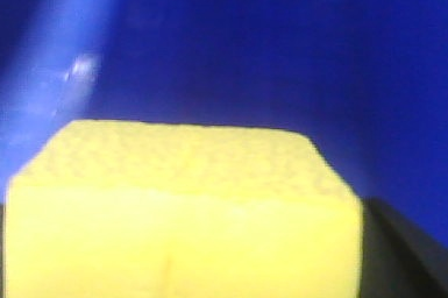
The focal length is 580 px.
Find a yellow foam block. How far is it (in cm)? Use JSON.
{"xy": [175, 253], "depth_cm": 7.9}
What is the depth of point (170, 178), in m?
0.085
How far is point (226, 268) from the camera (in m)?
0.080
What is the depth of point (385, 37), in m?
0.395
